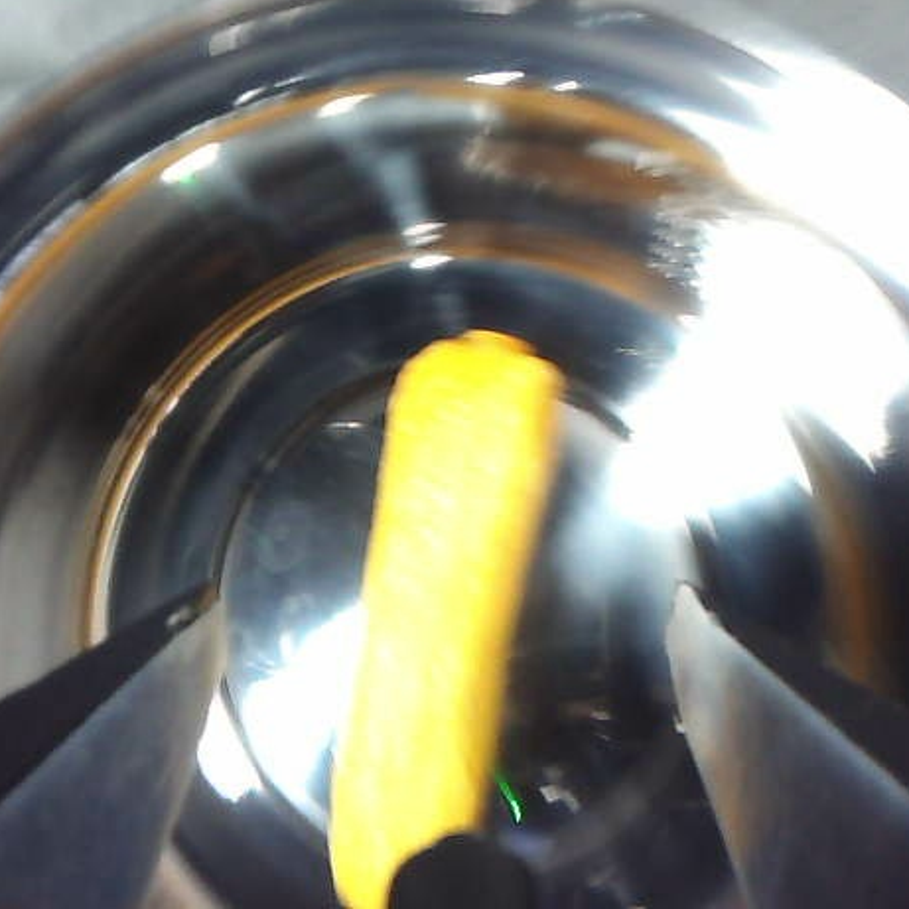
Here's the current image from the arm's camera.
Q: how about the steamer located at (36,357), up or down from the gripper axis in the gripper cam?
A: Up
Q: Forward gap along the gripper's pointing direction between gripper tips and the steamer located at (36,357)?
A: Around 7.3 cm
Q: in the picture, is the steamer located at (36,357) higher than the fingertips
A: Yes
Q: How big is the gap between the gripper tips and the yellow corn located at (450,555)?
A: Around 6.2 cm
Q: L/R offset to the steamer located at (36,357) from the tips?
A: Left by 9.0 cm
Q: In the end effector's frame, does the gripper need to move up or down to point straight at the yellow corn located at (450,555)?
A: Down
